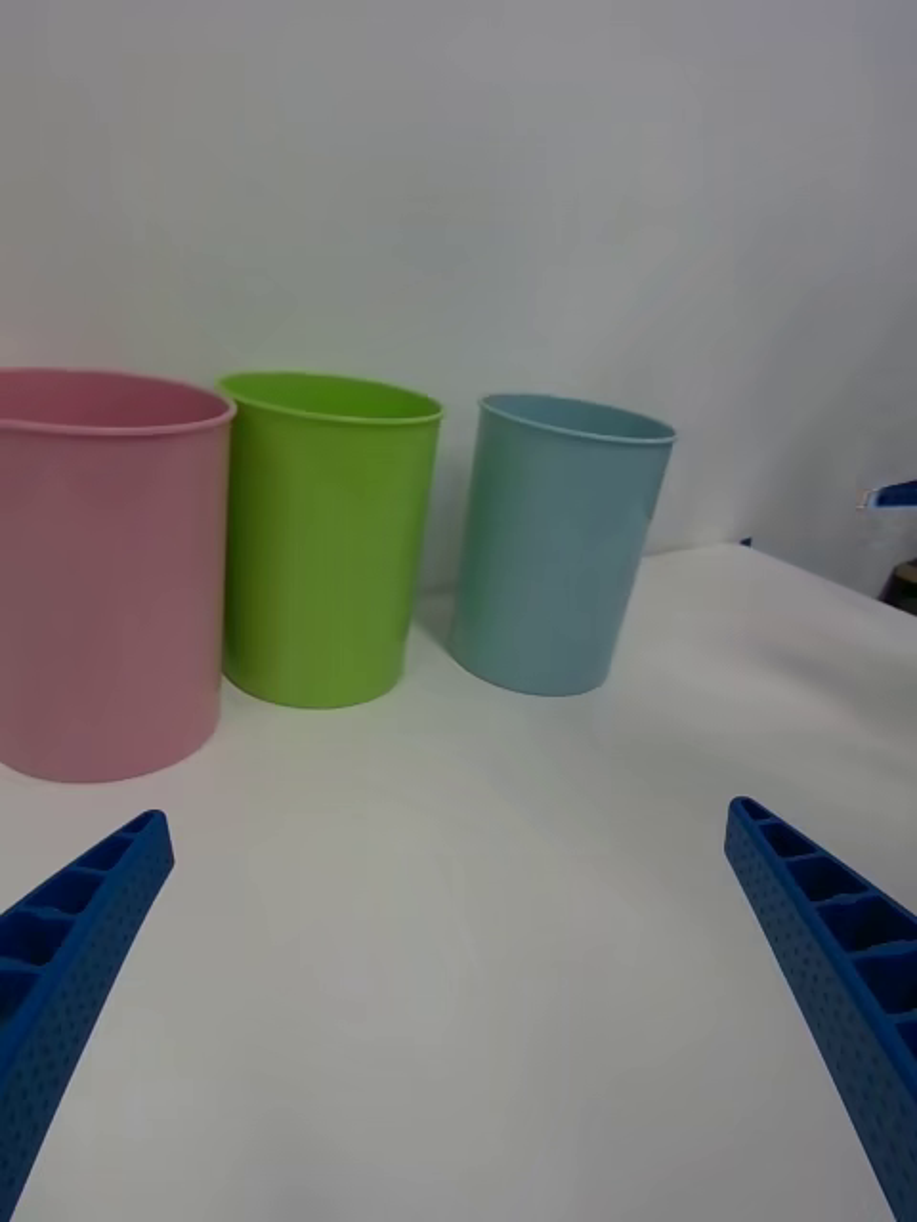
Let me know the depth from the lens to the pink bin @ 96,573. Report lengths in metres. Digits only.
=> 0.379
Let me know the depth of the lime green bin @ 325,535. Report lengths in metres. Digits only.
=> 0.474
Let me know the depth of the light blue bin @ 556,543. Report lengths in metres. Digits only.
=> 0.545
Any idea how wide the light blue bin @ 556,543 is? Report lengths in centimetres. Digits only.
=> 13.9
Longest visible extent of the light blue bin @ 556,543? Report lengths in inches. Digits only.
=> 10.0
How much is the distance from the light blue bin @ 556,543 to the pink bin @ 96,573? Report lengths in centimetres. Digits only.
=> 30.7
